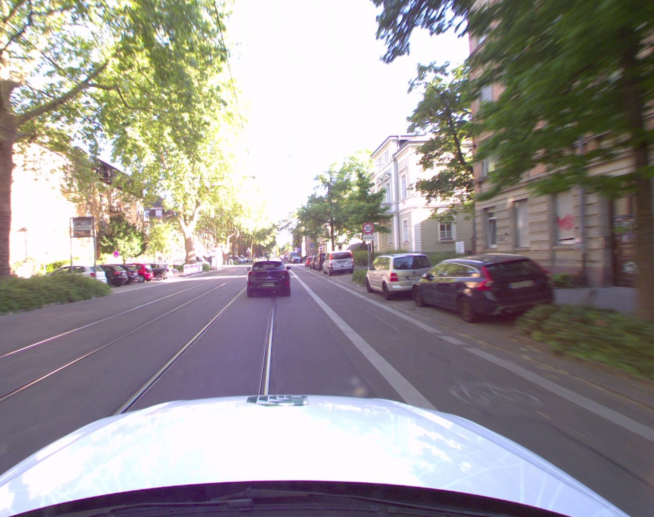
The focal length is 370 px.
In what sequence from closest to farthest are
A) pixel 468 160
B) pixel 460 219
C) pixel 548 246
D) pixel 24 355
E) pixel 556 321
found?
pixel 24 355 < pixel 556 321 < pixel 468 160 < pixel 548 246 < pixel 460 219

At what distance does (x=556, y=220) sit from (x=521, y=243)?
250 centimetres

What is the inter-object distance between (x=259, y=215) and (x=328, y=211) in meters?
42.6

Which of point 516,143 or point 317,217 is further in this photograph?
point 317,217

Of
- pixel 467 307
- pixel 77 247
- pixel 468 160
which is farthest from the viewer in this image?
pixel 77 247

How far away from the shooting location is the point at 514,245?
1847cm

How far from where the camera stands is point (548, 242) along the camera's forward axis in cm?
1632

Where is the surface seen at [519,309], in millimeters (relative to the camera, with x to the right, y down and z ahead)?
(3999, 1060, 8678)

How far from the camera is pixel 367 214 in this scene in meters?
20.8

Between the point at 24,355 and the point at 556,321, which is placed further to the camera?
the point at 556,321

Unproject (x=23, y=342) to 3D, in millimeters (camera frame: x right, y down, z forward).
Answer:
(-6064, 1667, 6653)

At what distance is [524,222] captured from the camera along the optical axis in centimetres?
1809

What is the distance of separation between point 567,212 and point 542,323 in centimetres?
1038

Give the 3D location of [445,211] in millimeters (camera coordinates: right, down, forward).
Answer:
(8994, -3626, 30867)

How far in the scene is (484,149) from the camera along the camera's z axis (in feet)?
25.6

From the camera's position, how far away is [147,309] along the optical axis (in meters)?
11.1

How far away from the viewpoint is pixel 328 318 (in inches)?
369

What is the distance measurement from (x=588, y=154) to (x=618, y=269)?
9.05 metres

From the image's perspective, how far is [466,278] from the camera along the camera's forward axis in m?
9.28

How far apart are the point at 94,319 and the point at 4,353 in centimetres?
358

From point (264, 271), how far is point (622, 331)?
10.1m

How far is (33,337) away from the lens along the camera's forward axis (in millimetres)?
7169

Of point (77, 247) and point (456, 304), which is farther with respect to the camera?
point (77, 247)
